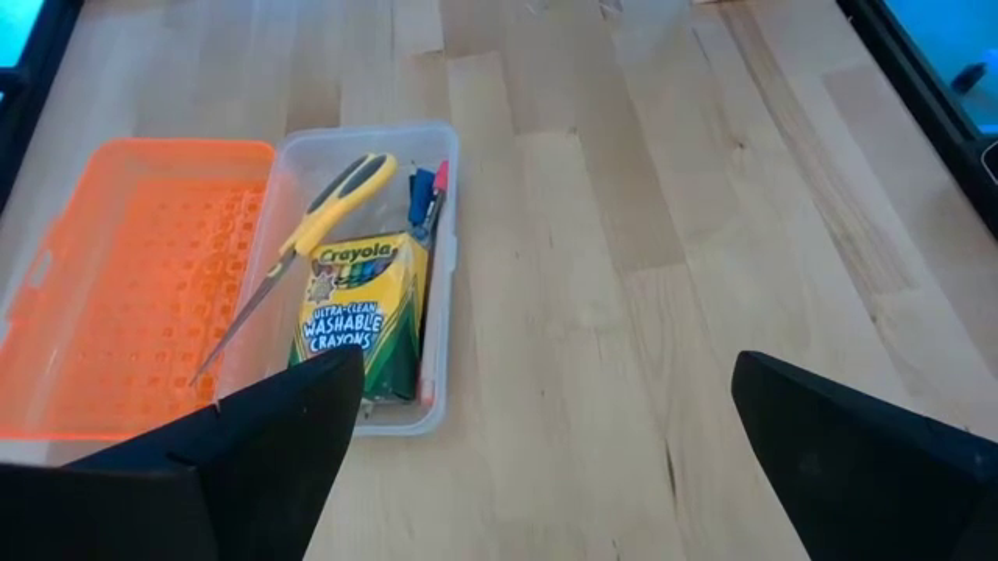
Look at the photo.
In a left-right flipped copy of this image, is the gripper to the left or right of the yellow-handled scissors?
Left.

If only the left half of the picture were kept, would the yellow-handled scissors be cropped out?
No.

